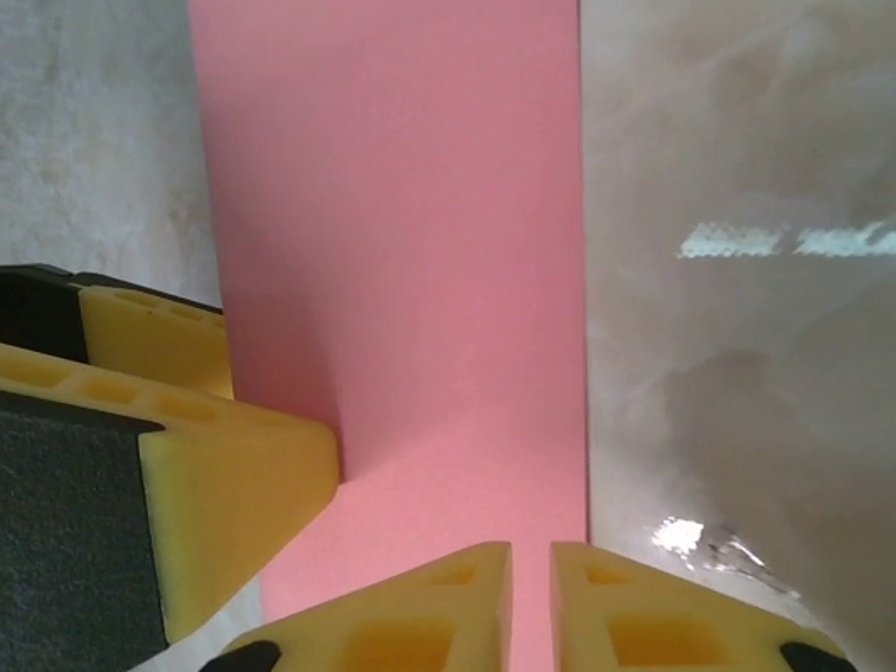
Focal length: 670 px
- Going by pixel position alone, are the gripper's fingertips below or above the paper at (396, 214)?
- below
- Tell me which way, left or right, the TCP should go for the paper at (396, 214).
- left
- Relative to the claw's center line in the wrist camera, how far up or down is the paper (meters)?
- up by 0.034 meters
